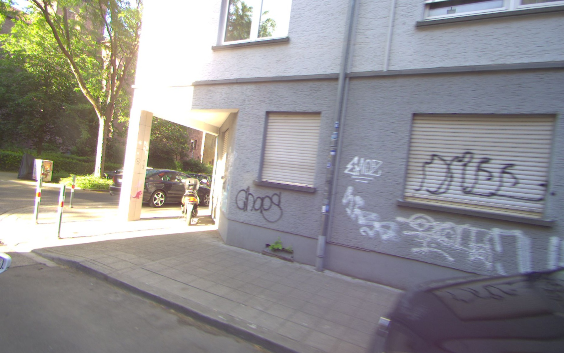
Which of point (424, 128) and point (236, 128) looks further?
point (236, 128)

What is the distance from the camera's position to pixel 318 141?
5.39 meters

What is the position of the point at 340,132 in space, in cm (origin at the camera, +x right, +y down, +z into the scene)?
(99, -88, 509)

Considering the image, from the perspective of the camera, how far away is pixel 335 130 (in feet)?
16.3

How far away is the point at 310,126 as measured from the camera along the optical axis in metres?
5.44

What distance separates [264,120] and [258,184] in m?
1.25

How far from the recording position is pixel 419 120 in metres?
4.67

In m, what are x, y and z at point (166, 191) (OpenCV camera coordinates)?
(-4.42, 0.27, 11.00)

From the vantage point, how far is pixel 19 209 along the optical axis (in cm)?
777

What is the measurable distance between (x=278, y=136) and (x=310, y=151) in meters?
0.75

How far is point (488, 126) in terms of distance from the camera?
14.0 feet

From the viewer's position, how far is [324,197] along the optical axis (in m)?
5.17

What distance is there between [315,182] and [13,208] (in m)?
8.18

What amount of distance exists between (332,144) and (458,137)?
1.91 metres

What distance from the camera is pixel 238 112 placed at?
613 cm

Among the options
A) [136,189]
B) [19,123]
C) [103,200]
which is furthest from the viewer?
[19,123]

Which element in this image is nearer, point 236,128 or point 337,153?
point 337,153

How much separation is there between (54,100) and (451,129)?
80.8 feet

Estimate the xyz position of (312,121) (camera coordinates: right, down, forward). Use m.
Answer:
(0.55, -1.13, 5.46)

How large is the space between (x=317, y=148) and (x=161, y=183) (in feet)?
24.8

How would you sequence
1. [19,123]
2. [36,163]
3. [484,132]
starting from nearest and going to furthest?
[484,132], [36,163], [19,123]

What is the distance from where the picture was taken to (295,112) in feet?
18.3

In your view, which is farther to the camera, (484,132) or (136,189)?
(136,189)
